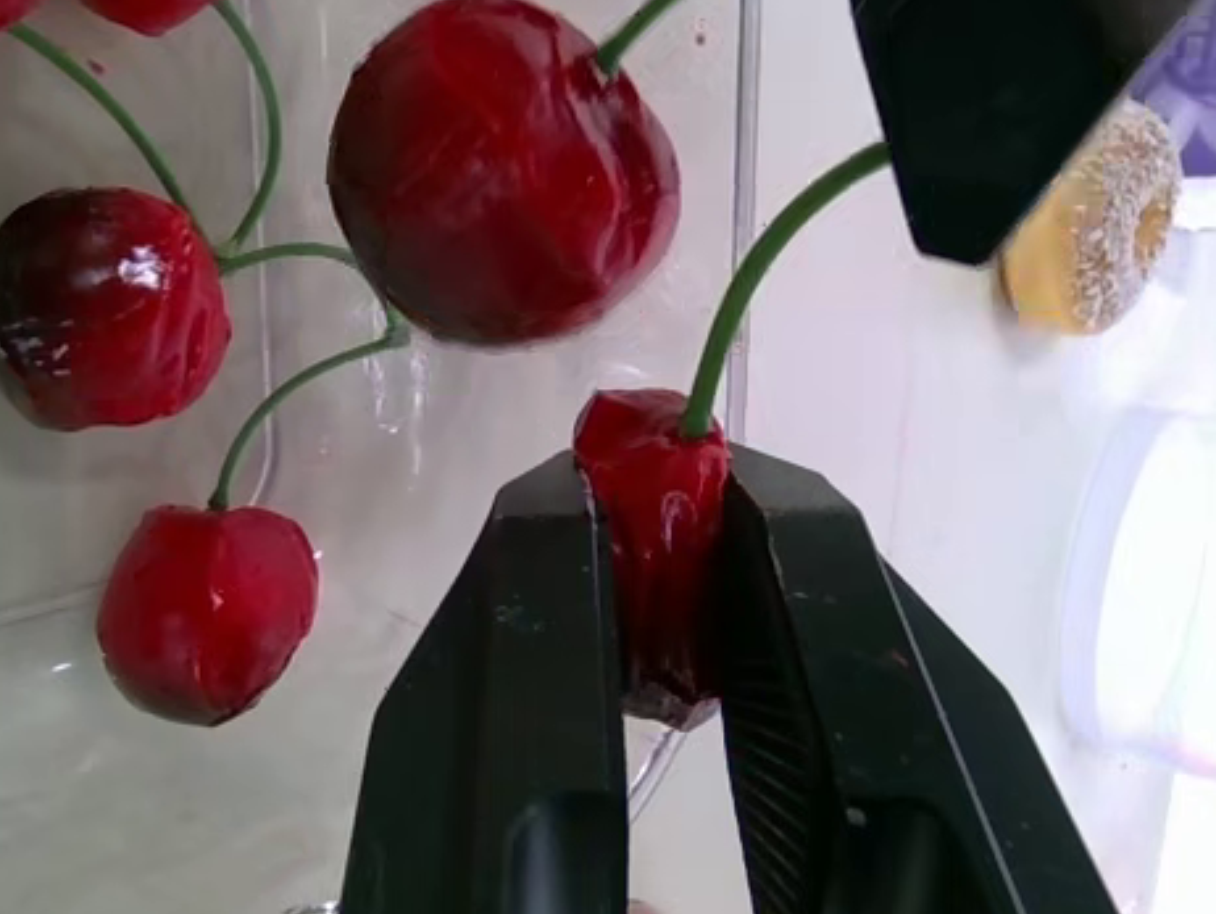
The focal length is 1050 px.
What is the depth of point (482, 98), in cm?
8.4
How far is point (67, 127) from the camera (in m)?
0.136
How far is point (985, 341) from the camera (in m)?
0.349
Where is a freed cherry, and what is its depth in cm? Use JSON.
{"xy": [498, 172], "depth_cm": 8.2}
